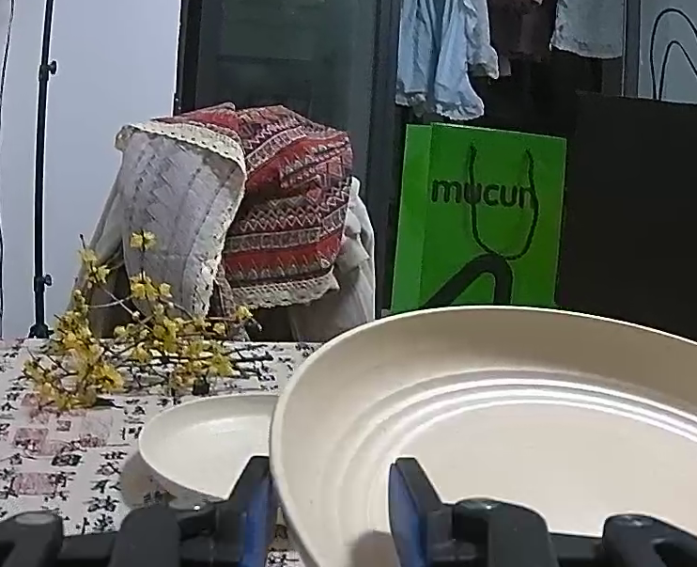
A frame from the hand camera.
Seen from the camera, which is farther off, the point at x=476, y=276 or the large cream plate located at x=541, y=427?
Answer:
The point at x=476, y=276.
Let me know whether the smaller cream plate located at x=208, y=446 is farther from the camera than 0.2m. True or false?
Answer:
True.
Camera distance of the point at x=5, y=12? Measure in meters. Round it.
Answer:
About 1.8m.
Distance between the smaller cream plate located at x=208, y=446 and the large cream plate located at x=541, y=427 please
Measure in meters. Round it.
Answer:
About 0.4m.
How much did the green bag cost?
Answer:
Can't tell from the photo.
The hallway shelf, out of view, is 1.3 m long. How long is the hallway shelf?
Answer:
1.3 m
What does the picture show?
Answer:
A gripper is at a large cream plate over a table with a patterned cloth, with a smaller cream dish, yellow flowers, draped fabric and a green bag beyond.
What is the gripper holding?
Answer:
The gripper is holding a large cream plate by its rim.
